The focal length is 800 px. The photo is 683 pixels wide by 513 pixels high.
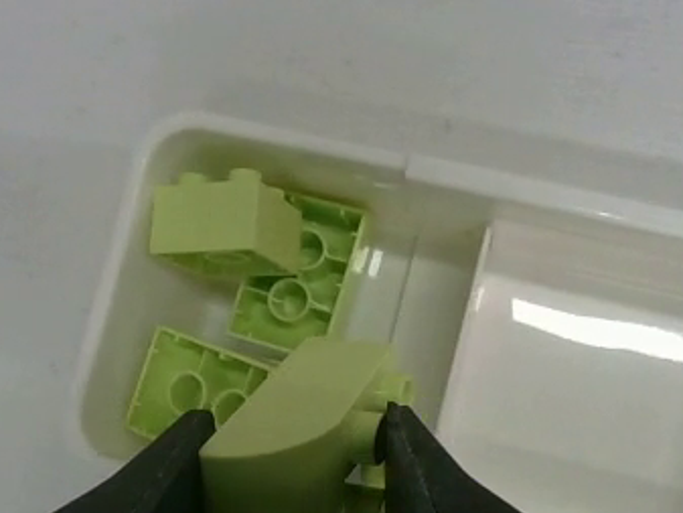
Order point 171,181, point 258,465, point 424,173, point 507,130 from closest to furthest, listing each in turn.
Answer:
point 258,465 < point 424,173 < point 171,181 < point 507,130

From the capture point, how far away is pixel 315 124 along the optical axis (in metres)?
0.272

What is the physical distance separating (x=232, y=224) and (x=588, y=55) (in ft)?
0.432

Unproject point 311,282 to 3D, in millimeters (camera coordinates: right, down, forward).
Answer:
(-9, 8, 239)

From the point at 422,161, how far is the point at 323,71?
87mm

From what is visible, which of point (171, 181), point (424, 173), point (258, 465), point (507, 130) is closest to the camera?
point (258, 465)

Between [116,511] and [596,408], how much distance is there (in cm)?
17.9

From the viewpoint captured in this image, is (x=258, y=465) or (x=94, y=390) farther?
(x=94, y=390)

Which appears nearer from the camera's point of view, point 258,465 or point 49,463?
point 258,465

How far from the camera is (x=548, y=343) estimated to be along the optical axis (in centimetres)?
24.4

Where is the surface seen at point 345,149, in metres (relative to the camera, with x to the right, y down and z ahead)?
(0.001, -0.027, 0.206)

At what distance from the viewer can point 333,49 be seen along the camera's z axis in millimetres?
276

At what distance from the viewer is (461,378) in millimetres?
245

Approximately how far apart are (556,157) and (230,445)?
17.0 centimetres

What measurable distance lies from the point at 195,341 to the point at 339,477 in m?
0.099

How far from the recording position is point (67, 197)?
282mm

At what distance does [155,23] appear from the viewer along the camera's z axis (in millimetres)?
288

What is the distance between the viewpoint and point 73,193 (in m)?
0.282

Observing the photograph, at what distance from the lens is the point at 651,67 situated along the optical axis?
0.258 m

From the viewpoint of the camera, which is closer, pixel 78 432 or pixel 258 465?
pixel 258 465

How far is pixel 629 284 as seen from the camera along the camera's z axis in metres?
0.238

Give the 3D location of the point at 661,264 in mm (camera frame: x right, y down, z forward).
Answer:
(84, 2, 212)
